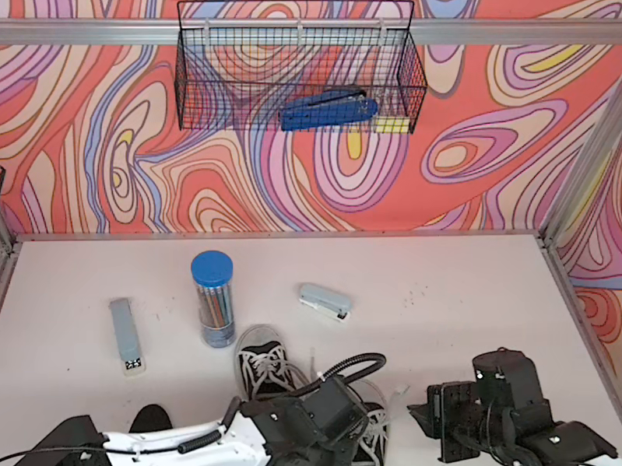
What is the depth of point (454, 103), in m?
1.032
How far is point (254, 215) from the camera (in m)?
1.236
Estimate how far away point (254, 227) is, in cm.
125.4
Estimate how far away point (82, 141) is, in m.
1.092
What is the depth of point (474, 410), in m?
0.713
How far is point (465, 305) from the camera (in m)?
1.117
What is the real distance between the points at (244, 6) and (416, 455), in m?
0.766
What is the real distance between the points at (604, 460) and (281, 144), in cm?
76.1
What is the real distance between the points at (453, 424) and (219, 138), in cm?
67.0
